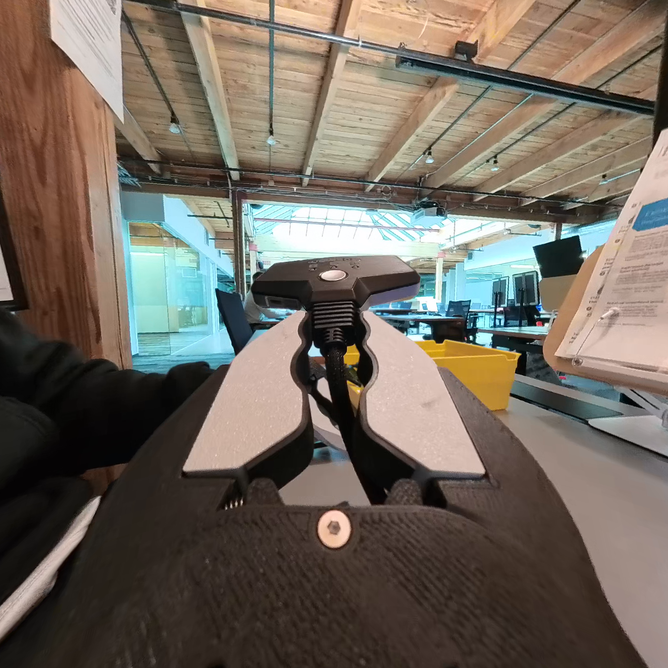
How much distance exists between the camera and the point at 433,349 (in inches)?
26.53

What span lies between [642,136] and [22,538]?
7084mm

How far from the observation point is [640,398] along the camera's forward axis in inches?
15.87

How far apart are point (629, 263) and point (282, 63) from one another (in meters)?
3.845

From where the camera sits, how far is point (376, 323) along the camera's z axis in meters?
0.118

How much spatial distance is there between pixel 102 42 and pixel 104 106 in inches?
6.71

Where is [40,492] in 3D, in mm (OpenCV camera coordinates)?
(-258, 139, 246)

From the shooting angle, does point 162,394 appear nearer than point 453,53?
Yes

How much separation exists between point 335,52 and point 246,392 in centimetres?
364.2

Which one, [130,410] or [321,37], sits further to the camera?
[321,37]

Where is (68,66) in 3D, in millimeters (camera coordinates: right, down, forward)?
(-618, -621, 652)

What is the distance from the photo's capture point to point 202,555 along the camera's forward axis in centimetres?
4.7

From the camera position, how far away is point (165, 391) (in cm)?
38.0

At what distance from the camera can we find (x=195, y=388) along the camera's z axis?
383 millimetres

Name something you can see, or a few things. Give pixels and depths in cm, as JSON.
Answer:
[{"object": "dark sleeve", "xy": [72, 408], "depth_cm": 32.8}, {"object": "wooden post", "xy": [54, 180], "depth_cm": 66.4}, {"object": "paper stand", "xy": [565, 326], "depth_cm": 45.1}, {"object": "black HDMI switch", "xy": [336, 278], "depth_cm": 15.7}]

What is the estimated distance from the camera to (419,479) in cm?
6.3

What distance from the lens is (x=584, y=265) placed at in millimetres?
469

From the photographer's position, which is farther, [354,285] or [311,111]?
[311,111]
